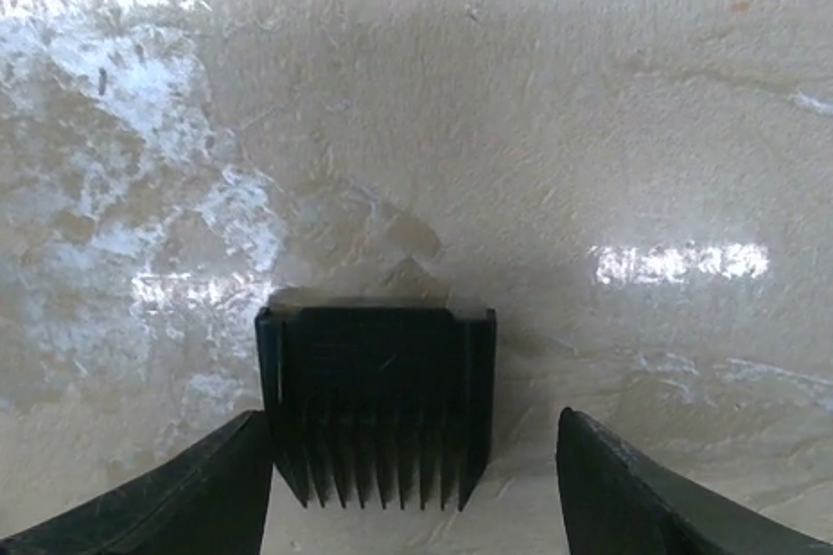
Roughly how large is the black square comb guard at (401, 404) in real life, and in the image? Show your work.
Physical size ≈ 4.9 cm
Endpoints: (262, 398), (492, 409)
Apparent size = sqrt((492 - 262)^2 + (409 - 398)^2) = 230 px
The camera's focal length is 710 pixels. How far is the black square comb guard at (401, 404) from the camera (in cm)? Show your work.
Distance = focal length * physical size / apparent size = 710 * 4.9 / 230 = 15.1 cm
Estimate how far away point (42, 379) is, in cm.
16.2
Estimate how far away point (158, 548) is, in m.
0.09
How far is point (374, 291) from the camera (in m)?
0.15
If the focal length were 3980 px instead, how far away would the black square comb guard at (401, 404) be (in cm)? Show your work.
Distance = focal length * physical size / apparent size = 3980 * 4.9 / 230 = 84.8 cm
